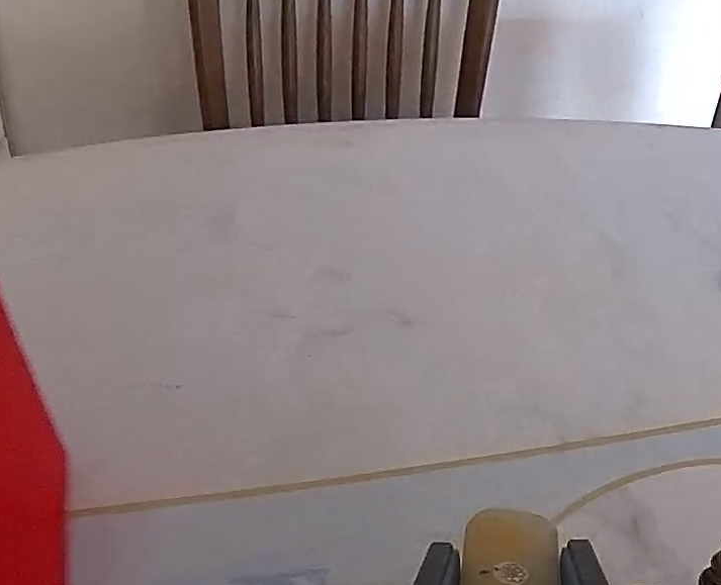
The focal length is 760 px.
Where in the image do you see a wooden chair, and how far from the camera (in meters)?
(345, 20), 1.088 meters

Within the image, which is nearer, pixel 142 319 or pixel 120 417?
pixel 120 417

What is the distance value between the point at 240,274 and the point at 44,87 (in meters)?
0.89

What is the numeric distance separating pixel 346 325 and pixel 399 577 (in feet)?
0.46

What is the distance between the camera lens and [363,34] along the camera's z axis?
3.601ft

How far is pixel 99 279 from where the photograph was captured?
40.3cm

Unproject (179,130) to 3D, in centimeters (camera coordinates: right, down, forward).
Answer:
(-30.1, -26.6, 120.4)

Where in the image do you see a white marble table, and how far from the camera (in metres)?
(466, 273), 0.403 metres

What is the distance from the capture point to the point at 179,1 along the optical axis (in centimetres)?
107.5

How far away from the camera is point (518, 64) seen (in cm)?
123.9

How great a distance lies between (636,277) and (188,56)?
920 mm

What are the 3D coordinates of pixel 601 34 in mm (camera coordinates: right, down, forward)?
(399, -459, 1223)

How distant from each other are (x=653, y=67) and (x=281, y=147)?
1.01 metres

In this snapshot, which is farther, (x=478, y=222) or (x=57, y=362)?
(x=478, y=222)

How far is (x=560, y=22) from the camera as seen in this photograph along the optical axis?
120.1 cm

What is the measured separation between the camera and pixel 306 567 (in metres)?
0.27

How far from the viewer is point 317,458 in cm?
30.9

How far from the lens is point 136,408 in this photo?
33.1 centimetres

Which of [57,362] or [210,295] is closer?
[57,362]
